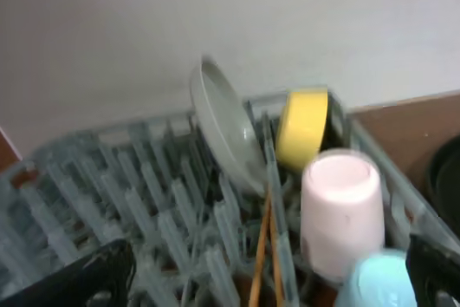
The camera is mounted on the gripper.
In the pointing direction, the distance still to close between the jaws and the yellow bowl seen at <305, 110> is 258 mm.
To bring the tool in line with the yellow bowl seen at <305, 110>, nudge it right.
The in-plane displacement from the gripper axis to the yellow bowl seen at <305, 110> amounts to 40 mm right and 34 mm down.
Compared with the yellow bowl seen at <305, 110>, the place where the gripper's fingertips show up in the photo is lower.
